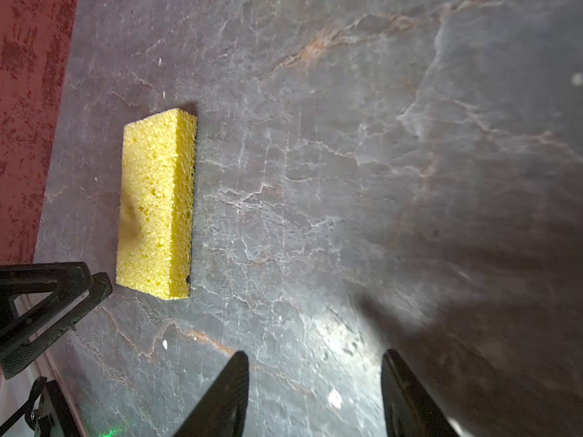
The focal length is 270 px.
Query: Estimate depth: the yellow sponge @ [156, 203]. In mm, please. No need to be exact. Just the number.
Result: 195
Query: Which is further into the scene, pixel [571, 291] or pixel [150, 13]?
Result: pixel [150, 13]
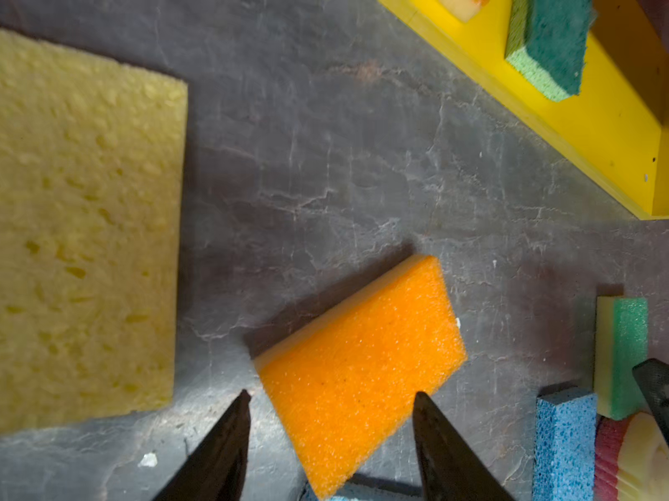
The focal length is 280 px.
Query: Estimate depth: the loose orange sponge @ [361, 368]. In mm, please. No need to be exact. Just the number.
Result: 146
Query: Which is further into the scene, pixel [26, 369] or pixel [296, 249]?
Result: pixel [296, 249]
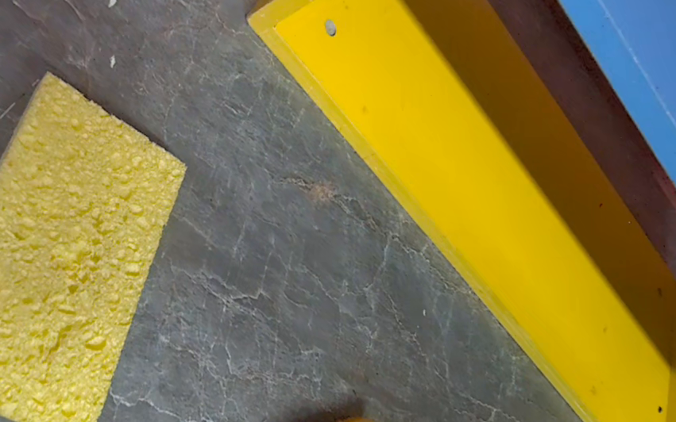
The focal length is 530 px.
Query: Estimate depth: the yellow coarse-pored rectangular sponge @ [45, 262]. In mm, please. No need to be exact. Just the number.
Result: 185
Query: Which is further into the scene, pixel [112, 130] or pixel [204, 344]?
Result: pixel [204, 344]
